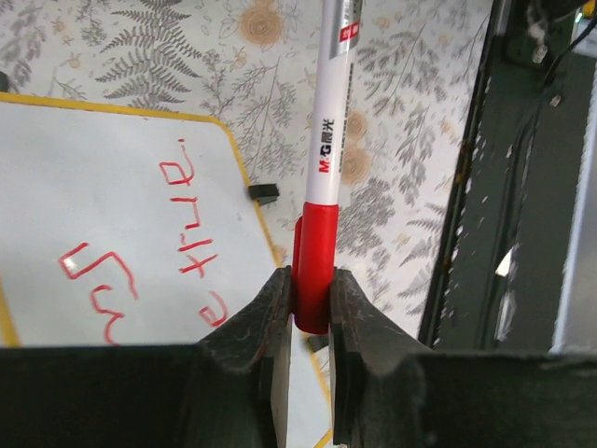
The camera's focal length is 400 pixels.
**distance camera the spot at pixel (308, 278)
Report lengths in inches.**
5 in

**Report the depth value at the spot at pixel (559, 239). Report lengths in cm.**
40 cm

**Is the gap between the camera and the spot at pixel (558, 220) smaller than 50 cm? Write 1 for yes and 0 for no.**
1

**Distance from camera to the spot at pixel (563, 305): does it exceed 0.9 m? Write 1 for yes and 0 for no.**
0

